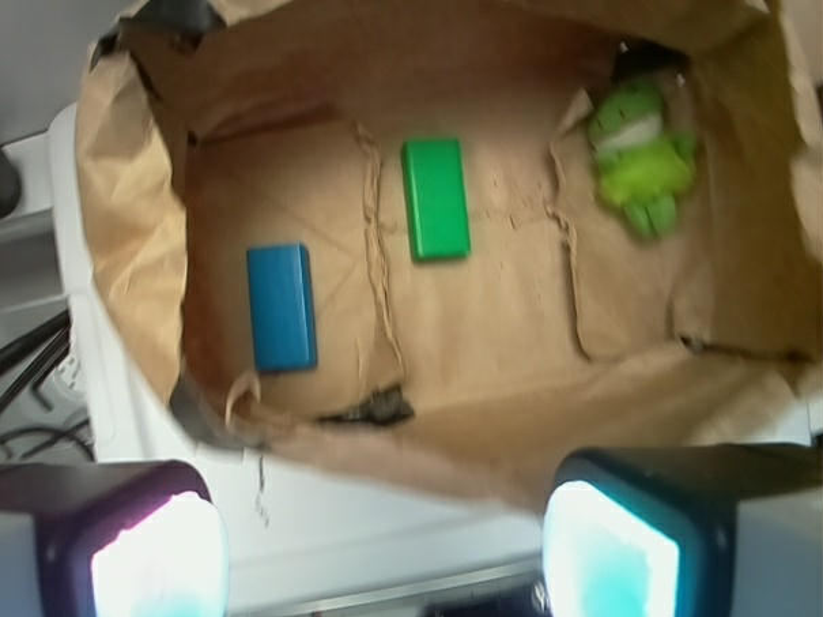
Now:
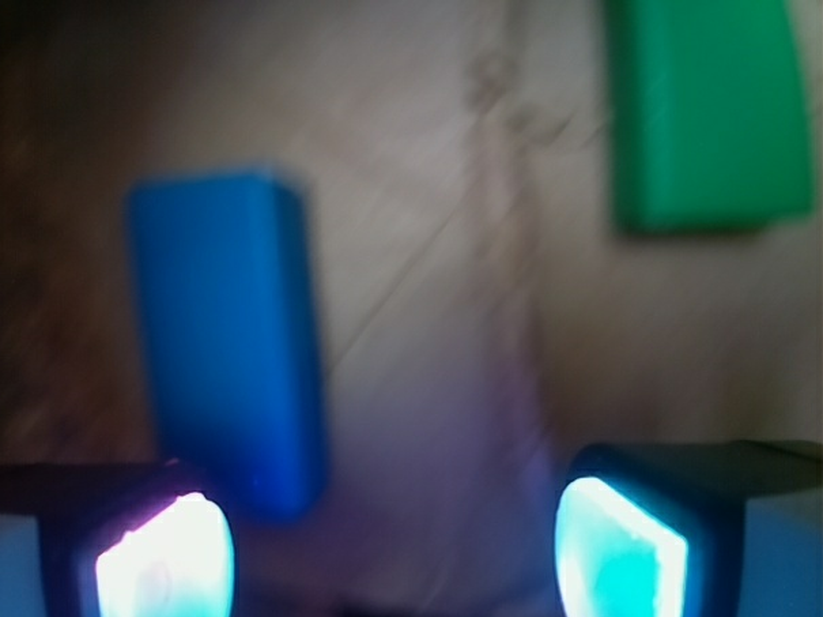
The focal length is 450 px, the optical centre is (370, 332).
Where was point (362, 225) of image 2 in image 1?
[329, 263]
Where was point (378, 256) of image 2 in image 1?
[335, 274]
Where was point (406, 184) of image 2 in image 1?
[344, 248]
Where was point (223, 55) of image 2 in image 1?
[272, 201]
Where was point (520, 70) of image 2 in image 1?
[381, 210]
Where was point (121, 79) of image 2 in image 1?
[225, 207]
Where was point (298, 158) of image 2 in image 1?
[303, 239]
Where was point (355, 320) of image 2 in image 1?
[327, 298]
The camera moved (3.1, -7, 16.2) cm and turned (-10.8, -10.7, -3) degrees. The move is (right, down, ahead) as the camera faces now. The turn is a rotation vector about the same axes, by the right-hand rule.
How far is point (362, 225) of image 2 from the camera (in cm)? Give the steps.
Match in image 1: (329, 263)
Lens distortion: small
Without the rotation = (329, 263) rotated by (10.8, 10.7, 3) degrees = (420, 172)
Disparity in x = 420 - 362 = 58 px
Pixels from centre = 420 - 370 = 50 px
Depth = (focal length * move right - pixels from centre * move ahead) / disparity = (450 * 3.1 - 50 * 16.2) / 58 = (1395 - 810) / 58 = 585 / 58 = 10.1 cm
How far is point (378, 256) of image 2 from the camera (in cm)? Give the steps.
Match in image 1: (335, 274)
Lens distortion: small
Without the rotation = (335, 274) rotated by (10.8, 10.7, 3) degrees = (425, 184)
Disparity in y = 184 - 256 = -72 px
Pixels from centre = 184 - 332 = -148 px
Depth = (focal length * move down - pixels from centre * move ahead) / disparity = (450 * (-7) - (-148) * 16.2) / (-72) = (-3150 - (-2397.6)) / (-72) = -752.4 / (-72) = 10.4 cm
